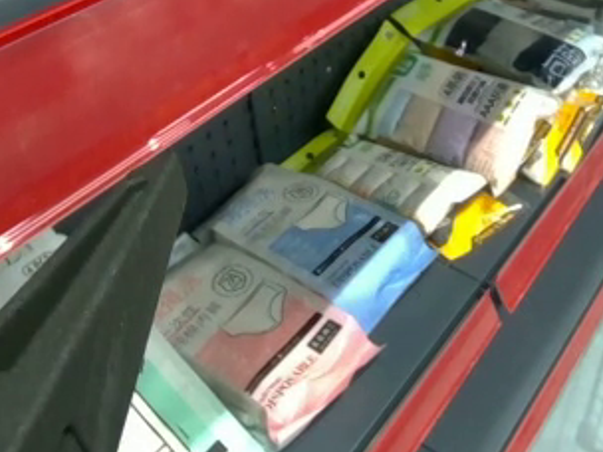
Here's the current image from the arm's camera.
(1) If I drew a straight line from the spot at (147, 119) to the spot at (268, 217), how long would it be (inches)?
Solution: 19.0 in
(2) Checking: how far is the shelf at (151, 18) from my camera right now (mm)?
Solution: 173 mm
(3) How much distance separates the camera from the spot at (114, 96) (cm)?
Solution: 17.0 cm
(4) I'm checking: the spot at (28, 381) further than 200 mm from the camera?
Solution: no
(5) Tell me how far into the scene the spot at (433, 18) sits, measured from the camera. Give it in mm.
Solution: 802 mm
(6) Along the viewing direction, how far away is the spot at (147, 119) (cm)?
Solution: 17.6 cm
